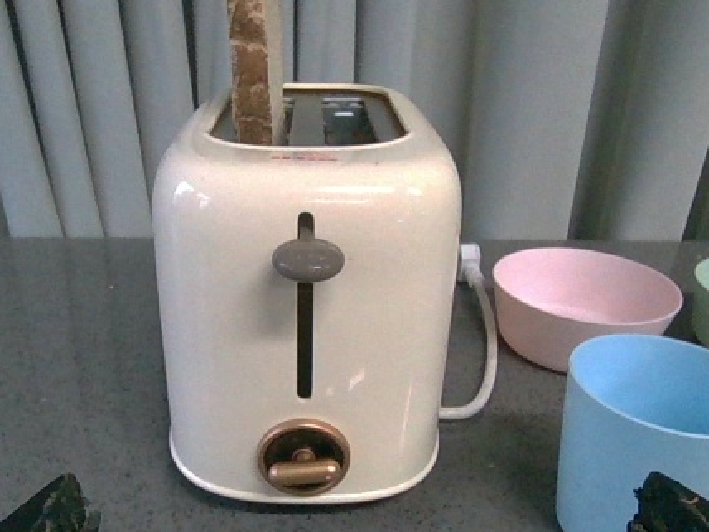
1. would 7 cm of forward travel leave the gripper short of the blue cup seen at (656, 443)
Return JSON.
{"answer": true}
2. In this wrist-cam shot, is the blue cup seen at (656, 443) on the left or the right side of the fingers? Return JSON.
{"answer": "right"}
